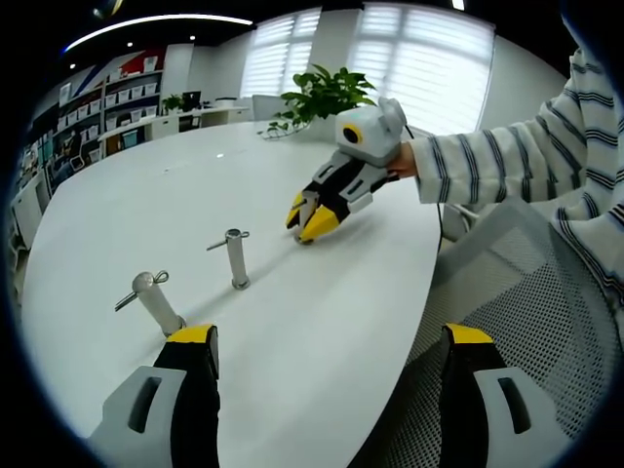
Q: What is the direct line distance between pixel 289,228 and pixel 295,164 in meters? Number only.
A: 0.308
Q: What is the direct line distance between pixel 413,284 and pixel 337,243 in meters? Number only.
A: 0.114
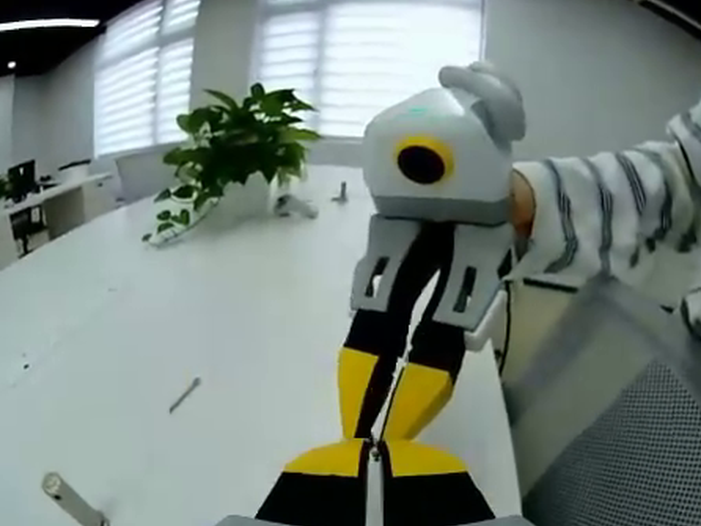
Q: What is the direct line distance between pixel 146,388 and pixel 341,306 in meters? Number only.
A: 0.277
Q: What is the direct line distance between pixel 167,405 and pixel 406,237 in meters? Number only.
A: 0.273
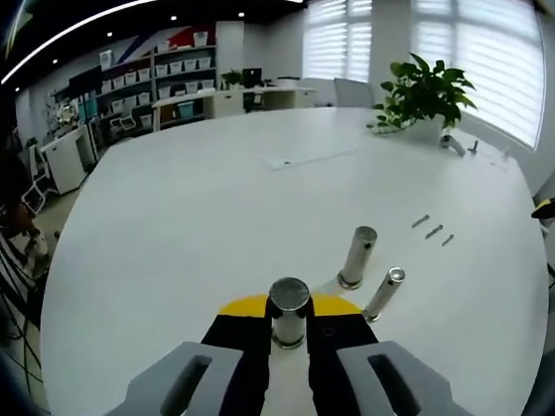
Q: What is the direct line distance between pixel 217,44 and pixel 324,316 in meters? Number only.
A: 5.383
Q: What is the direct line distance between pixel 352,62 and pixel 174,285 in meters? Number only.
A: 3.494
